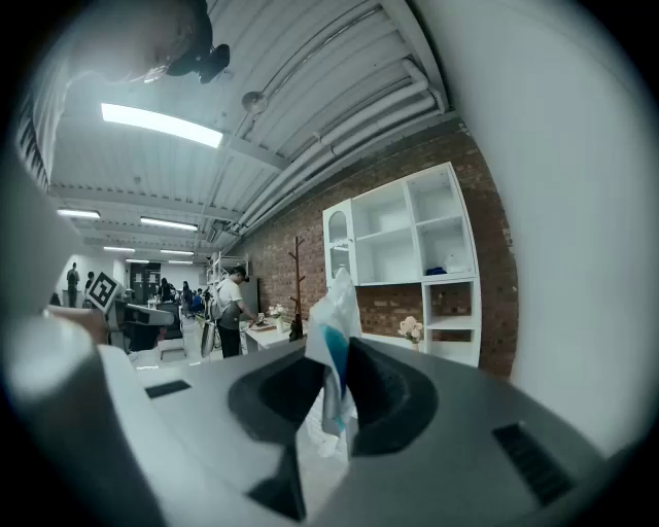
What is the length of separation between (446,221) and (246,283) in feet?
9.75

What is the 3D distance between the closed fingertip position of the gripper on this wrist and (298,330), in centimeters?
129.7

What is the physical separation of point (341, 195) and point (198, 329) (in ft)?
15.38

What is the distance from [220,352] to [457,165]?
432.9 centimetres

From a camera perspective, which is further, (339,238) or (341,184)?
(341,184)

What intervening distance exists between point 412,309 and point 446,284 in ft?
1.01

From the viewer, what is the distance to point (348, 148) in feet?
4.51

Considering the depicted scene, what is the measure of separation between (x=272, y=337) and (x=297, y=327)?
50.5 cm

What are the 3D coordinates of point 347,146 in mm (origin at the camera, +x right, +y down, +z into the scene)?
(126, -1070, 1243)

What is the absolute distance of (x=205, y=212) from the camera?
8.255 ft

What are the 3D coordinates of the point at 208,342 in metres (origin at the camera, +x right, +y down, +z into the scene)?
(-1.400, 0.895, 1.347)

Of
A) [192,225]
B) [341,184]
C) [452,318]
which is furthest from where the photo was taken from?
[192,225]

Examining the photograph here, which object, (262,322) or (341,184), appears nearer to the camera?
(341,184)

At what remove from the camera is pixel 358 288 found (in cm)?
140.0

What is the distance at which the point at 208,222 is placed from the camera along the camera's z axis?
3172mm

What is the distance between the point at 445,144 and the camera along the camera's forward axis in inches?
36.22

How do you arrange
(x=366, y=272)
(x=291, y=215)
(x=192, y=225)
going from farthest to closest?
(x=192, y=225) > (x=291, y=215) > (x=366, y=272)

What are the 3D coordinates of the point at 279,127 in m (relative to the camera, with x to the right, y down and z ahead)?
(-0.588, -1.463, 1.319)

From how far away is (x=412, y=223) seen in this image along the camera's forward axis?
0.83 metres

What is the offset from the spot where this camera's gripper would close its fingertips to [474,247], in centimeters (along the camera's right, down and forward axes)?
(70.0, -12.6, 50.8)

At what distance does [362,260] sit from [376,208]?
48.6cm

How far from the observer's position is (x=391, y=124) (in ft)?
3.47

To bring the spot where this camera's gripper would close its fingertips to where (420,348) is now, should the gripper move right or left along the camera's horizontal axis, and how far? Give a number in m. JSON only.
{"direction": "right", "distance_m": 0.537}

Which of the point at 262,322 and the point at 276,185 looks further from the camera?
the point at 262,322

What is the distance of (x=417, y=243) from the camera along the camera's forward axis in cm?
81.0

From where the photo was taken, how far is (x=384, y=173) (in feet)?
4.22

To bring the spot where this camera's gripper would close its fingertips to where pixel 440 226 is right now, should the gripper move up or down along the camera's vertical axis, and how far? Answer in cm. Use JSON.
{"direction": "up", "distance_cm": 27.0}
